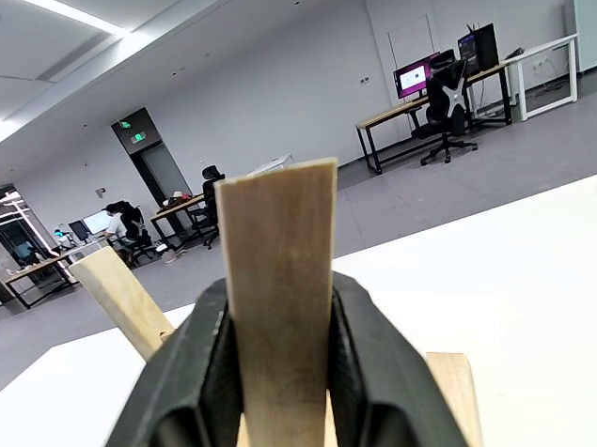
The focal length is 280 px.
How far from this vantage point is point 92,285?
246 mm

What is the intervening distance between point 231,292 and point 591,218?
513 millimetres

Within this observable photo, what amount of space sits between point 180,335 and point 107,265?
247 millimetres

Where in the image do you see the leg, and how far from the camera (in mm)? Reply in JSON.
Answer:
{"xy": [276, 233], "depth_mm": 62}

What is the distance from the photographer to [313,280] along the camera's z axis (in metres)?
0.064

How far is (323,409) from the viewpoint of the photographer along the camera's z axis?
0.072 metres

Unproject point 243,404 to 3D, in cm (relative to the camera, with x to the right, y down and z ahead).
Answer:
(-1.4, 4.8, 7.2)

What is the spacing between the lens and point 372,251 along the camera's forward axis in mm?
526

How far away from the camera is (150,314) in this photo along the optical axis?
10.43 inches

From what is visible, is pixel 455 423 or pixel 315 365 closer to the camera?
pixel 455 423

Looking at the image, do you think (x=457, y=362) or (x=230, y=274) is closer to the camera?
(x=230, y=274)

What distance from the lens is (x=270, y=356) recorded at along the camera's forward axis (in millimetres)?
68

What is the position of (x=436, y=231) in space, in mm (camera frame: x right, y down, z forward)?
(241, 15, 504)

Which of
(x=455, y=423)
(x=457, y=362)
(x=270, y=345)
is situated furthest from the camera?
(x=457, y=362)

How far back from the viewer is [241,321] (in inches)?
2.61

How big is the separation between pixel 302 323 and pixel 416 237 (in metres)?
0.494

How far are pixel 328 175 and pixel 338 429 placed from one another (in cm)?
5.7

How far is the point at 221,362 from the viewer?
5.9cm
